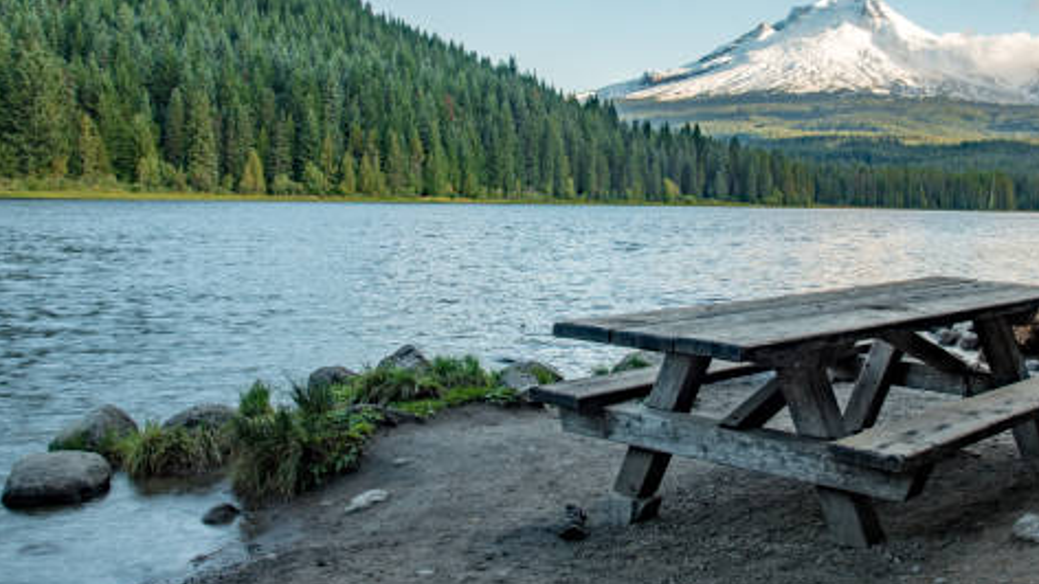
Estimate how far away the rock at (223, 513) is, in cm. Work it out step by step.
Edge pixels: (201, 519), (240, 510)
Actual size ≈ 35.5 cm
Apparent size = √((240 - 201)² + (519 - 510)²) = 40 px
Focal length ≈ 900 px
Distance from the camera = focal length · actual size / apparent size = 900 · 35.5 / 40 = 798.8 cm
